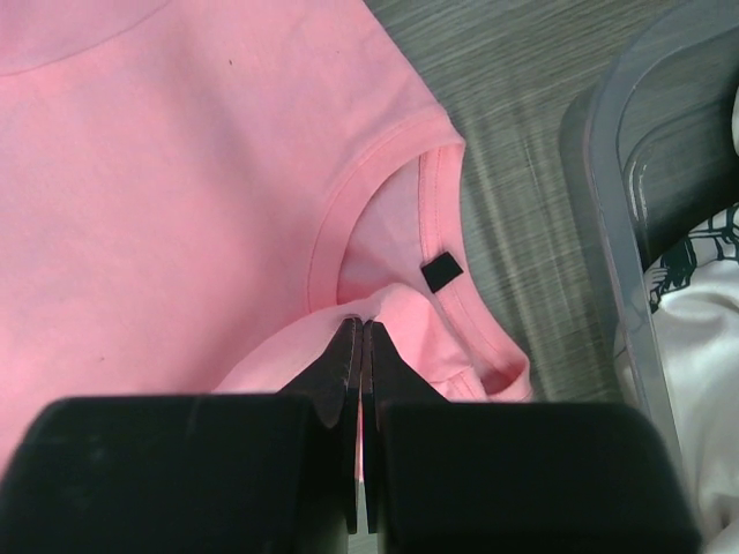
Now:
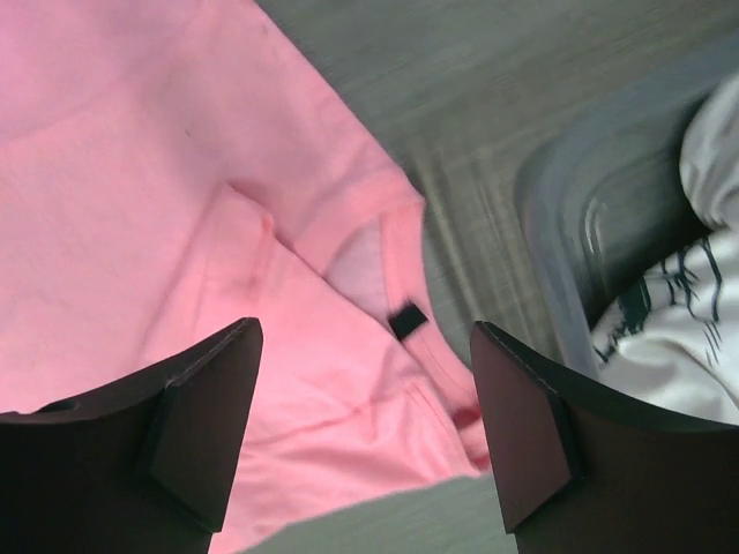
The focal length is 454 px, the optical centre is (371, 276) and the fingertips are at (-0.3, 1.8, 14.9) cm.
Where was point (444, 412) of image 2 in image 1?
[477, 382]
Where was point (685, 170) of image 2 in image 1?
[737, 122]
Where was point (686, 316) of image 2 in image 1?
[736, 269]
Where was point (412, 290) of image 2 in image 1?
[448, 239]
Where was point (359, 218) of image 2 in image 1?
[399, 159]
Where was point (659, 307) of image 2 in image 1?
[706, 262]
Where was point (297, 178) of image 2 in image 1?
[337, 115]
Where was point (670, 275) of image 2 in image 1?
[717, 232]
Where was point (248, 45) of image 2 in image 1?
out of view
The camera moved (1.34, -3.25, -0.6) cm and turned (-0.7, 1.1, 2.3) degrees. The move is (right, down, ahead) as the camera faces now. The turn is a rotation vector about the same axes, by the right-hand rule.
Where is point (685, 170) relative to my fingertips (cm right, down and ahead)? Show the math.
Match in image 1: (737, 122)
Lens distortion: small
With the camera's turn undone = (737, 122) rotated by (0.7, -1.1, -2.3) degrees = (718, 104)
Parallax in y = 104 - 170 = -66 px
Pixels from centre = 104 - 276 = -172 px
Depth = (focal length · move down - pixels from centre · move ahead) / parallax = (454 · (-3.25) - (-172) · (-0.6)) / (-66) = (-1475.5 - 103.2) / (-66) = -1578.7 / (-66) = 23.9 cm
Right of the camera ≈ 16.8 cm
Down from the camera ≈ -5.7 cm
From the fingertips = (right, down, depth) - fingertips = (16.8, -5.7, 23.9) - (-0.3, 1.8, 14.9) = (17.1, -7.5, 9.0) cm
Between the fingers? no
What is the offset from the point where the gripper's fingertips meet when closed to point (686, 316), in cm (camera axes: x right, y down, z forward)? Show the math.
Match in image 1: (736, 269)
Lens distortion: small
With the camera's turn undone = (736, 269) rotated by (0.7, -1.1, -2.3) degrees = (721, 249)
Parallax in y = 249 - 316 = -67 px
Pixels from centre = 249 - 276 = -27 px
Depth = (focal length · move down - pixels from centre · move ahead) / parallax = (454 · (-3.25) - (-27) · (-0.6)) / (-67) = (-1475.5 - 16.2) / (-67) = -1491.7 / (-67) = 22.3 cm
Right of the camera ≈ 15.7 cm
Down from the camera ≈ 2.0 cm
From the fingertips = (right, down, depth) - fingertips = (15.7, 2.0, 22.3) - (-0.3, 1.8, 14.9) = (16.0, 0.2, 7.4) cm
Between the fingers? no
